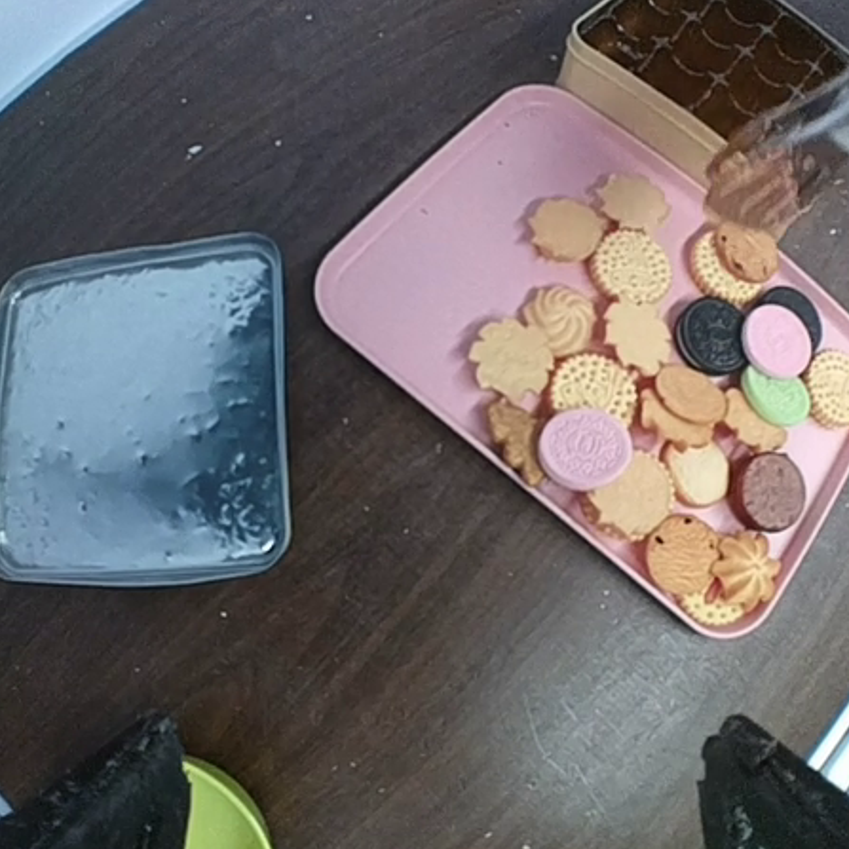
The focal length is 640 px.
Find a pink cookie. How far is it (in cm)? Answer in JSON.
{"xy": [584, 443], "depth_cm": 30.1}
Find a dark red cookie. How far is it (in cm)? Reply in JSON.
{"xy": [770, 487], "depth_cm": 31.1}
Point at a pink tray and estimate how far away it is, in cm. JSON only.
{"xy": [441, 263], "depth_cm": 34.7}
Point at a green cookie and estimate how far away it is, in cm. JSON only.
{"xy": [777, 399], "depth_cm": 32.0}
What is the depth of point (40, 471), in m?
0.310
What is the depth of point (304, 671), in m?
0.299
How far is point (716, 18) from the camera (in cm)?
35.3
